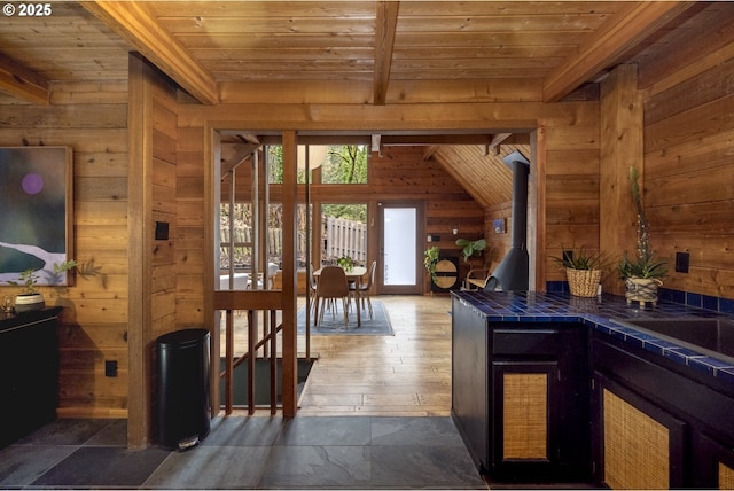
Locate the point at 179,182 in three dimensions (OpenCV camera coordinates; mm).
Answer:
(-1295, -432, 2318)

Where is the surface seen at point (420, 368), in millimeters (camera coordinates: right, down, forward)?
(519, 1200, 3268)

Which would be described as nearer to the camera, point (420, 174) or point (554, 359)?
point (554, 359)

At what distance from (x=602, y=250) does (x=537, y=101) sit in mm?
1090

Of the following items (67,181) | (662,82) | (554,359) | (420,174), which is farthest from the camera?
(420,174)

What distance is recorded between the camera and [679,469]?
113cm

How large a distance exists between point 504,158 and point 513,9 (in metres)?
2.84

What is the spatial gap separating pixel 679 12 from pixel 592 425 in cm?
185

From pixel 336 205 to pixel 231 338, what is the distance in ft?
17.7

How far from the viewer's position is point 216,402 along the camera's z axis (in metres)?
2.42

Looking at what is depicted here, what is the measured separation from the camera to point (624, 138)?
82.7 inches

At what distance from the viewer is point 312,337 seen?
4.30 metres

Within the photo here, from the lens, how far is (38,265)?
2289 millimetres

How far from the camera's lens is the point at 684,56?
1786 millimetres

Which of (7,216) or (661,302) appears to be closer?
(661,302)

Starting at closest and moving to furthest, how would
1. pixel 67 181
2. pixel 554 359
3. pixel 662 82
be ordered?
pixel 554 359 < pixel 662 82 < pixel 67 181

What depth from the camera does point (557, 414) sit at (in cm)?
163

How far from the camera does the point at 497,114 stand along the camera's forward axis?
7.46ft

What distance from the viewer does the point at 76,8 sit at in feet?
5.28

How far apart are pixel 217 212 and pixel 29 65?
1412 millimetres

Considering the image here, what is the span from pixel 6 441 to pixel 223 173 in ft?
7.50

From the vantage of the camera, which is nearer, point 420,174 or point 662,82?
point 662,82

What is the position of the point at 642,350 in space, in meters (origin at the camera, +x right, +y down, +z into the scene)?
(1.05, 0.40, 1.28)
